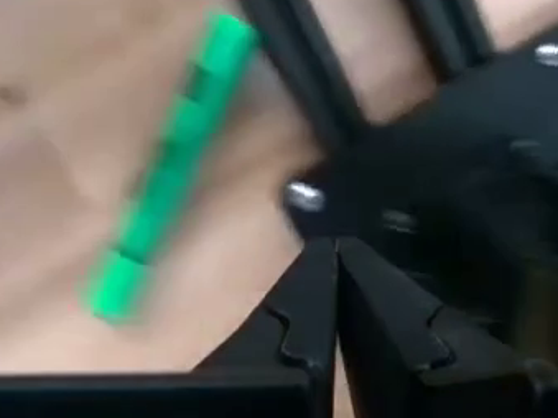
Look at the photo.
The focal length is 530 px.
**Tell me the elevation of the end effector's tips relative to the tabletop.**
10.9 centimetres

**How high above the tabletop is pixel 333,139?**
1.8 centimetres

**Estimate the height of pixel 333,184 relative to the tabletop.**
2.4 centimetres

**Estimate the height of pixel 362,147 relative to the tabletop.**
2.3 centimetres

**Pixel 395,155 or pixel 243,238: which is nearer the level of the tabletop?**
Pixel 243,238

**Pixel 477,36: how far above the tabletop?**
1.8 centimetres

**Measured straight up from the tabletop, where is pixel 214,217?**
0.0 centimetres

